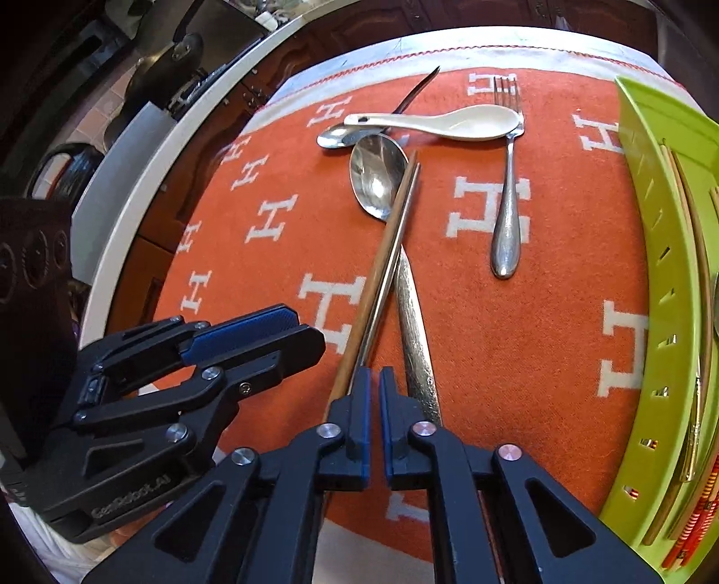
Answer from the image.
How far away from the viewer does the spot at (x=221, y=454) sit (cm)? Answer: It's roughly 16.6 centimeters from the lens.
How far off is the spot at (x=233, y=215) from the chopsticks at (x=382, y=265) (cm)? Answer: 20.1 centimeters
